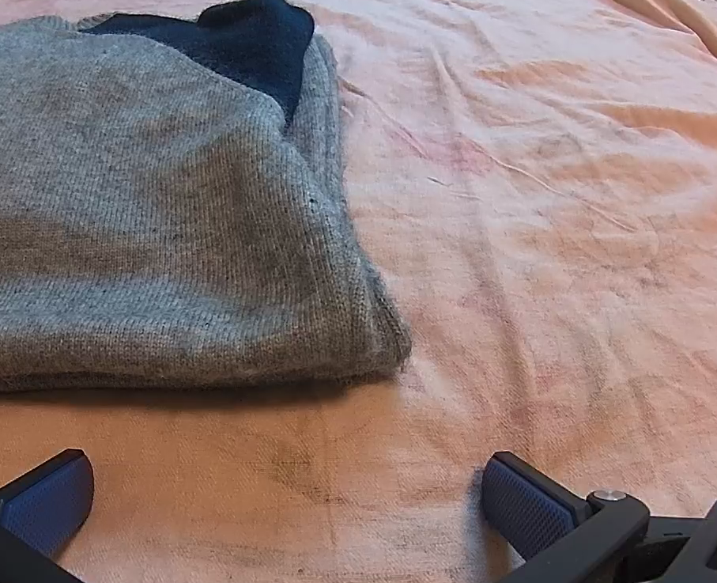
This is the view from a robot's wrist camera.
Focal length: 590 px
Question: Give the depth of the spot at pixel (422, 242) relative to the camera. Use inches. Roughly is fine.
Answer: About 8 inches.

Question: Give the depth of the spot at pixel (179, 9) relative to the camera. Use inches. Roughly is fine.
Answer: About 16 inches.

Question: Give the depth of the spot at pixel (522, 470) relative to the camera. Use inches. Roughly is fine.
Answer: About 4 inches.

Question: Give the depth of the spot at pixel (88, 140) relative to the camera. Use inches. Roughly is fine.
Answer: About 8 inches.

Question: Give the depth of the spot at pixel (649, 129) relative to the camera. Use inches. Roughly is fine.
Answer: About 11 inches.

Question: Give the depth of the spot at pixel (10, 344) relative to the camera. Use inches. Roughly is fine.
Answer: About 5 inches.

